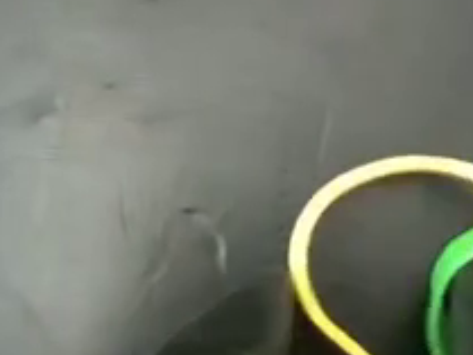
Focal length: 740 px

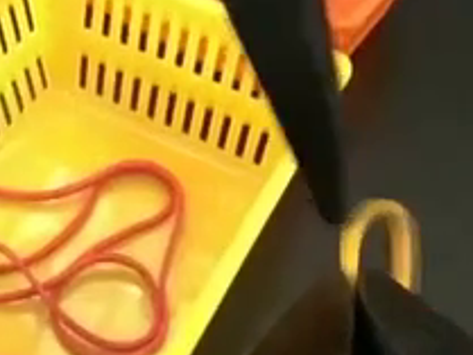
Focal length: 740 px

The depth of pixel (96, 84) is 0.268 meters.
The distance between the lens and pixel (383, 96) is 0.303 meters.
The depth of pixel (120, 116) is 0.268 meters.
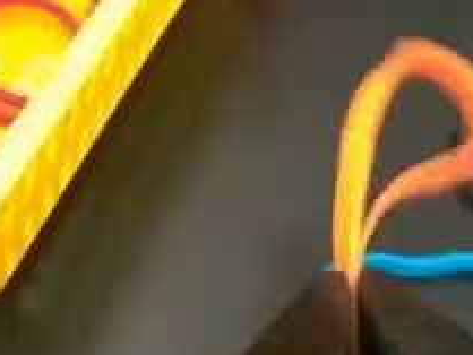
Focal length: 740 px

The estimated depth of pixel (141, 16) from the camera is 0.137 meters.
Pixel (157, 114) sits 0.176 meters from the camera.
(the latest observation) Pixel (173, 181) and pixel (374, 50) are 0.067 meters apart.
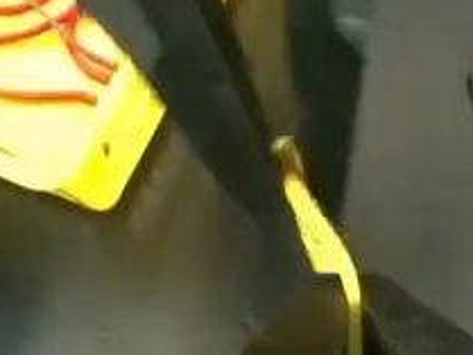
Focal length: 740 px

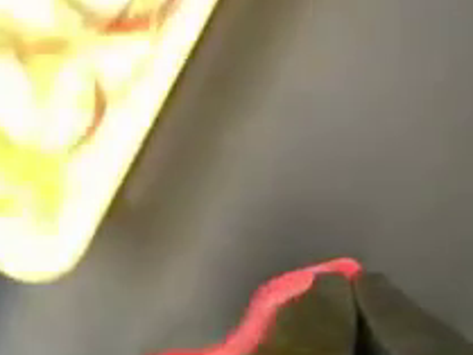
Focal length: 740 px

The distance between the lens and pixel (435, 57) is 0.184 meters.
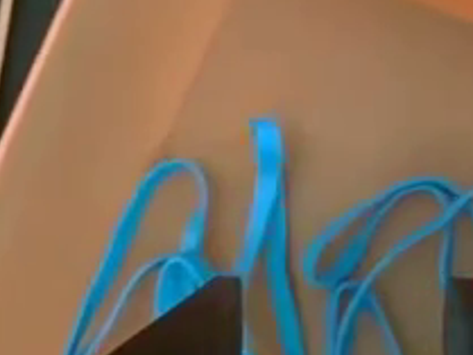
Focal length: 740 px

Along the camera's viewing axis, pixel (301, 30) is 0.213 meters out.
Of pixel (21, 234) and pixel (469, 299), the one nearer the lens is pixel (469, 299).
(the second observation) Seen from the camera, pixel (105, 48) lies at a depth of 0.257 meters.
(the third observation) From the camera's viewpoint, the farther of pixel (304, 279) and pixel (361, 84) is pixel (361, 84).
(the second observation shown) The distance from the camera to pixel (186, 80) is 0.251 meters.
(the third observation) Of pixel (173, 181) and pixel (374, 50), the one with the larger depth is pixel (374, 50).
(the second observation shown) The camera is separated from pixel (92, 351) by 0.209 meters.
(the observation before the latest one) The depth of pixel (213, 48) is 0.186 meters.
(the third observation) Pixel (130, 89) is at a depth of 0.178 meters.
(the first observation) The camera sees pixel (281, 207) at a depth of 0.110 meters.
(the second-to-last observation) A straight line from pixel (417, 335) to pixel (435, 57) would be 0.117 meters long.
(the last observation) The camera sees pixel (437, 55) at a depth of 0.200 meters.
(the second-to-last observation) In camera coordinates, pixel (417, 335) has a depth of 0.082 meters.
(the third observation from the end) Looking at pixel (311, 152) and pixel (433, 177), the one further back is pixel (433, 177).
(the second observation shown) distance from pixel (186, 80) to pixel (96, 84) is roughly 0.038 meters
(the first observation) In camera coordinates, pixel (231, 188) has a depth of 0.110 meters.
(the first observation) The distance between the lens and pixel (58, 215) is 0.109 meters.
